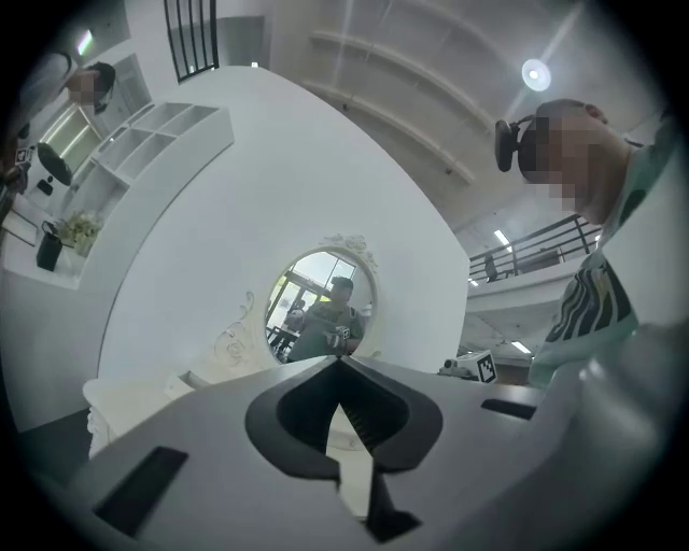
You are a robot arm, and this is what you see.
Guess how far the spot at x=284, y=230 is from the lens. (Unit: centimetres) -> 67.5 cm
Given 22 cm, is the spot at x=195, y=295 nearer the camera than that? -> no
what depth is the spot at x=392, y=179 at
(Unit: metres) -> 1.008 m
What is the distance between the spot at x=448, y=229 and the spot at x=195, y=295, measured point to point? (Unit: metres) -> 1.550 m
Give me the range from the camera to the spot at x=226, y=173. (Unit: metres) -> 0.673 m
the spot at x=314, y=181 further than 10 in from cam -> yes
